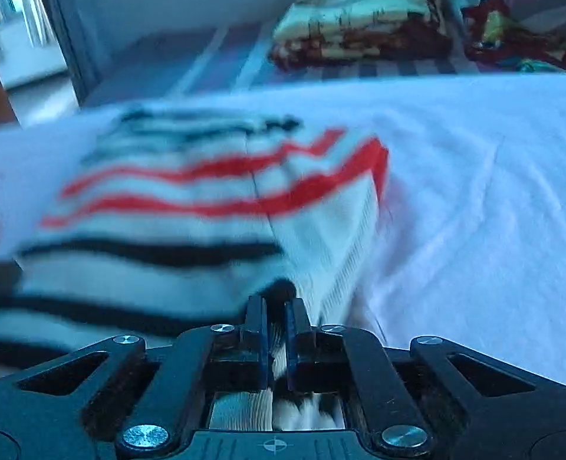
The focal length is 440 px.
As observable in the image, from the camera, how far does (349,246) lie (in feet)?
0.728

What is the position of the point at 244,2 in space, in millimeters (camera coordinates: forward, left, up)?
(1658, 157, 951)

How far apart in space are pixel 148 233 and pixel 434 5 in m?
1.254

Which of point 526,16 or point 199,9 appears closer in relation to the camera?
point 526,16

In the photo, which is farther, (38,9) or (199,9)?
(38,9)

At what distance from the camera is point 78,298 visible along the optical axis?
20.6cm

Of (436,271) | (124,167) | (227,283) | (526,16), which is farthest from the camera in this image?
(526,16)

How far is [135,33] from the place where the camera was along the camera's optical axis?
5.828ft

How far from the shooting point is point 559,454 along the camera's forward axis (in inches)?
1.90

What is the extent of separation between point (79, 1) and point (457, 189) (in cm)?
192.5

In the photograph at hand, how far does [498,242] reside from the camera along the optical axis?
244 mm

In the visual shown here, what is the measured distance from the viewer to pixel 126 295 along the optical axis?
0.208m

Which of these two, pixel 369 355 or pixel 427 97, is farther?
pixel 427 97

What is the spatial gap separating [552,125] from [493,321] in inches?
8.72

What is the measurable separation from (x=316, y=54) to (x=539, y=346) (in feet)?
3.662

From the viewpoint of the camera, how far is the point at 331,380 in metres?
0.092

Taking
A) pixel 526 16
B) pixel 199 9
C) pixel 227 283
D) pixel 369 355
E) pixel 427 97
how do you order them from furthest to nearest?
pixel 199 9 > pixel 526 16 > pixel 427 97 > pixel 227 283 > pixel 369 355

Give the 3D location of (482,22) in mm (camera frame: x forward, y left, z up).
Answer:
(1054, -572, 580)

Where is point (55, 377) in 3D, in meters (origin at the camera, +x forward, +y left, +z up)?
(0.073, 0.043, -0.029)

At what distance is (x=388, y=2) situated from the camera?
1104mm

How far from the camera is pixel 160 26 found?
69.05 inches

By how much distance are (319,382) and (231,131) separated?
9.19 inches
